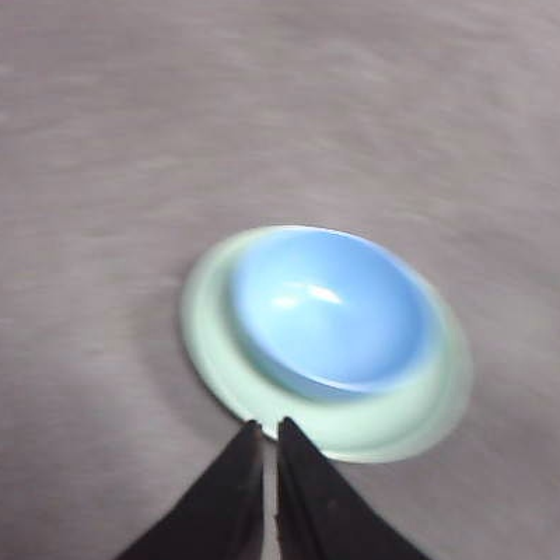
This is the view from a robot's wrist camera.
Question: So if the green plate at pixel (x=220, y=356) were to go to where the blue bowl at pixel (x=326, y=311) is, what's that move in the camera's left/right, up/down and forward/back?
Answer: 7.8 centimeters right / 3.0 centimeters up / 3.9 centimeters forward

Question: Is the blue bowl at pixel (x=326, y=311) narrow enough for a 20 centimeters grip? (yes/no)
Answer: Yes

